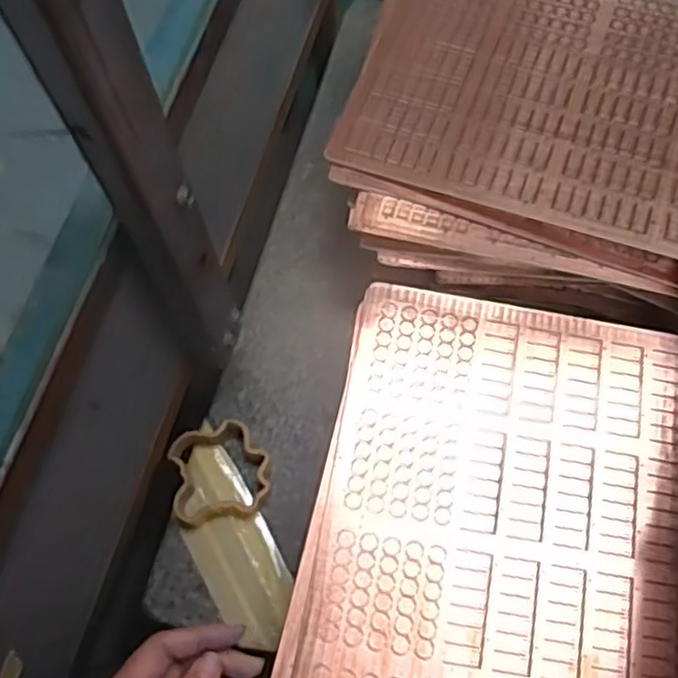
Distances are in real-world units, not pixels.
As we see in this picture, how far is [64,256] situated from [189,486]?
23.9 centimetres

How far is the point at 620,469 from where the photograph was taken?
0.442 metres

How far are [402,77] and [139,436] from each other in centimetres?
33.2

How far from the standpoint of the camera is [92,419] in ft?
1.269

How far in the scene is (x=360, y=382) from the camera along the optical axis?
471mm

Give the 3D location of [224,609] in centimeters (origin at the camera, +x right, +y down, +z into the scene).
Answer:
(-8.2, 19.6, 50.1)

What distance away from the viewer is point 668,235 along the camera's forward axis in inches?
18.02

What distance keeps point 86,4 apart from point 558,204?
33.4cm

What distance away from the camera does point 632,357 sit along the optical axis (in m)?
0.471

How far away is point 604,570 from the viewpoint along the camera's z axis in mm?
420

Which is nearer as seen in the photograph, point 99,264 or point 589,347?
point 99,264

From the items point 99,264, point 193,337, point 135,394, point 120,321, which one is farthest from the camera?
point 193,337

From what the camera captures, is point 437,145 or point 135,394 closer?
point 135,394

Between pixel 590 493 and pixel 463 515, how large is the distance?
8.6 centimetres

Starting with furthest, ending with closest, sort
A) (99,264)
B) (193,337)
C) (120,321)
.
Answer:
(193,337) > (120,321) > (99,264)

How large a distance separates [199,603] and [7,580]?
0.194 m

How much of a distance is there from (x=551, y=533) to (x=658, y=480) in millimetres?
83

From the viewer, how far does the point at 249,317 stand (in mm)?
590

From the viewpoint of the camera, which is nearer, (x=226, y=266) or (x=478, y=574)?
(x=478, y=574)

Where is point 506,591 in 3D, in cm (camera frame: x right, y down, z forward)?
(10.5, 15.8, 41.6)

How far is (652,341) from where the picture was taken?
1.554ft

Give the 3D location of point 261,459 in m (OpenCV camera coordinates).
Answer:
(-0.058, 0.092, 0.525)

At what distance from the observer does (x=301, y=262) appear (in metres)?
0.610
